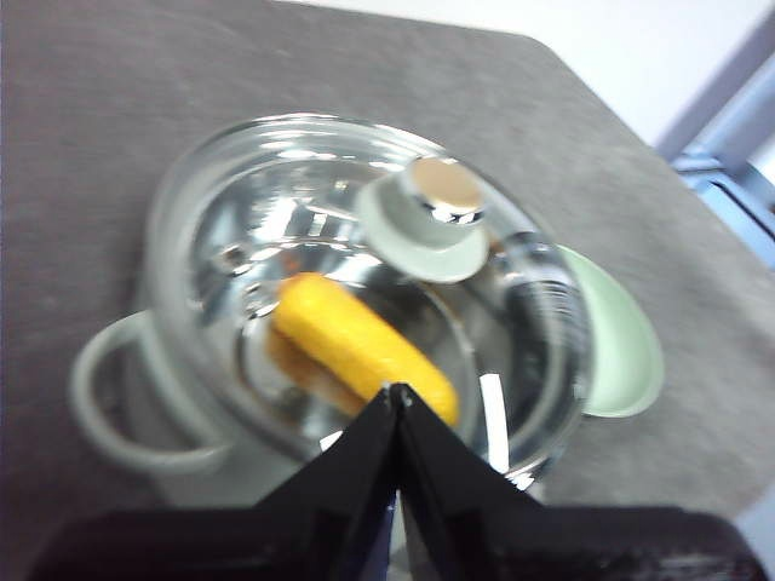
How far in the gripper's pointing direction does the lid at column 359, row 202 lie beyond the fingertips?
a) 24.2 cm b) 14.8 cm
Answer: b) 14.8 cm
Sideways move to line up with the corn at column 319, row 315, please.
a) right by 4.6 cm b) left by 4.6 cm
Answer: b) left by 4.6 cm
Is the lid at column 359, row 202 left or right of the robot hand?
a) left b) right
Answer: a) left
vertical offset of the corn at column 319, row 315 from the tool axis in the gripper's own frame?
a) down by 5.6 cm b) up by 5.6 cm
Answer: a) down by 5.6 cm
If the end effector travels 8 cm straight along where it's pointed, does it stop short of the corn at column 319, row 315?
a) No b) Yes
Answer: b) Yes
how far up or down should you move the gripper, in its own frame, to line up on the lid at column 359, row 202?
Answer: Up by 1.9 cm.
